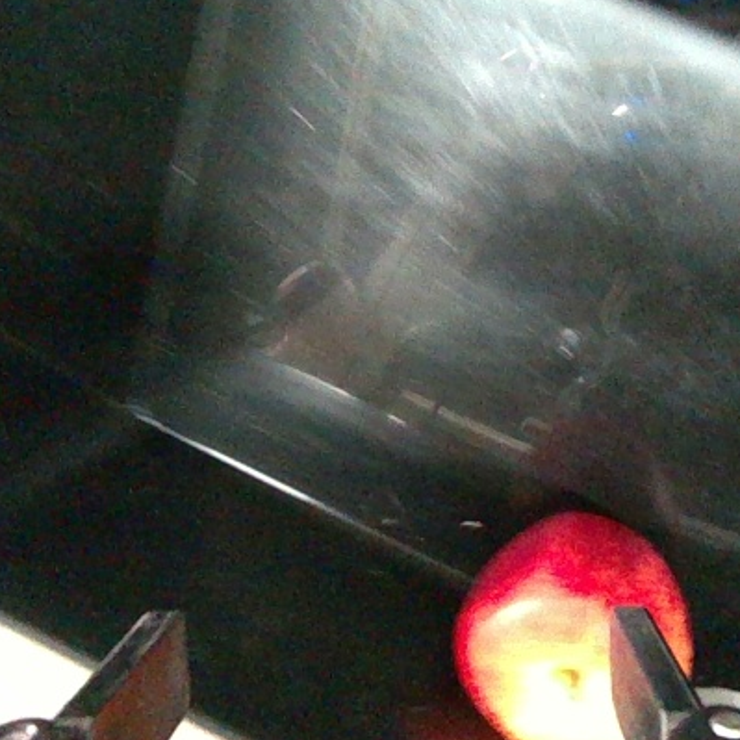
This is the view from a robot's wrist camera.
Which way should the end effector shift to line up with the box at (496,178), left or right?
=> right
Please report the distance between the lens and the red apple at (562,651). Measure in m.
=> 0.234 meters
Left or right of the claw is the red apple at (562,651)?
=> right
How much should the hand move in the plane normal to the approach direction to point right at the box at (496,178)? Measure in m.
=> right by 0.026 meters; up by 0.112 meters
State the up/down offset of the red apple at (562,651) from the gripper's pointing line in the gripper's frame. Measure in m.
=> down by 0.041 meters
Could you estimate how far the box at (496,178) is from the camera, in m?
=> 0.234 meters
